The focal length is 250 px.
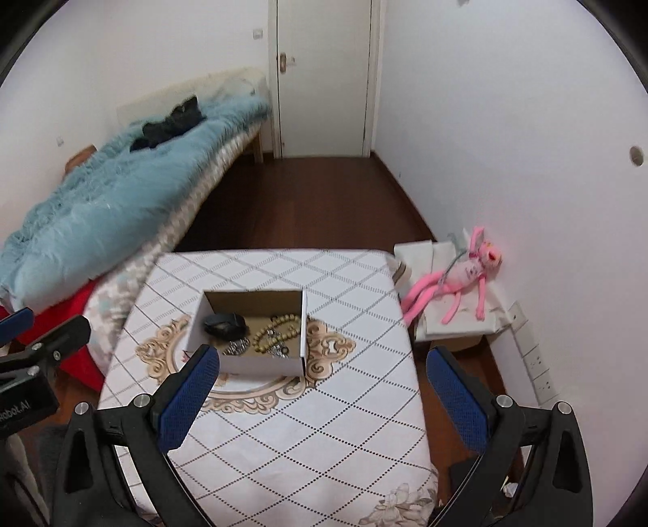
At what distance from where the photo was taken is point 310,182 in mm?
1799

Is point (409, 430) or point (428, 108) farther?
point (428, 108)

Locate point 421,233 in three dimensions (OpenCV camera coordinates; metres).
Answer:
(0.574, -0.242, 1.357)

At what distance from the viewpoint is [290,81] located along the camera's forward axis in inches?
64.72

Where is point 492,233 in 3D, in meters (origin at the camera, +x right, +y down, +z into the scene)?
(0.612, -0.151, 0.739)

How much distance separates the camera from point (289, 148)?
6.991ft

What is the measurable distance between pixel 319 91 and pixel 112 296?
2148 mm

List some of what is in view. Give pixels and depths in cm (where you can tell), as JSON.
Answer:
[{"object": "black case", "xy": [225, 324], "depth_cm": 37.1}, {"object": "silver chain", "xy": [237, 348]}, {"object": "open white cardboard box", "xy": [263, 365], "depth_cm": 33.1}, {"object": "beaded bracelet", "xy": [276, 333]}]

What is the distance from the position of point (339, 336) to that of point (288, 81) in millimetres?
2166

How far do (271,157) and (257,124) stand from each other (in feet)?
2.005

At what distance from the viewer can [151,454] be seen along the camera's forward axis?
0.041m

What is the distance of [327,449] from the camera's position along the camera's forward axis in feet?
0.930

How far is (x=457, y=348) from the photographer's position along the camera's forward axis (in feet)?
2.482

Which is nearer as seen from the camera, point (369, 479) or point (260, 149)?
point (369, 479)

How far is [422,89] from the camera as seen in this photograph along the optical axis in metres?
1.037

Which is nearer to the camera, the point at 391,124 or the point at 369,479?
the point at 369,479

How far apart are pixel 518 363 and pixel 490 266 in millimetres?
340

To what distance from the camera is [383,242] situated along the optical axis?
131.9cm
